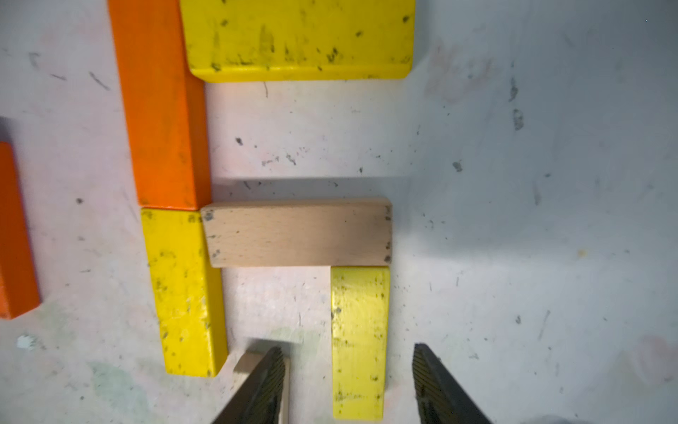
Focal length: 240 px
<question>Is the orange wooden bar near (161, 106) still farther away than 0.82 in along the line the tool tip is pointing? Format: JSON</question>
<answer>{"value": true}</answer>
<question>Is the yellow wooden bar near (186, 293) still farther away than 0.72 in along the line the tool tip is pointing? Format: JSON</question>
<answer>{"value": true}</answer>
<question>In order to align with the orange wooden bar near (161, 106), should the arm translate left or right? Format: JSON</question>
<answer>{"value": "left"}</answer>
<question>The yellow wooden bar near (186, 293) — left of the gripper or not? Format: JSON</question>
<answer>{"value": true}</answer>
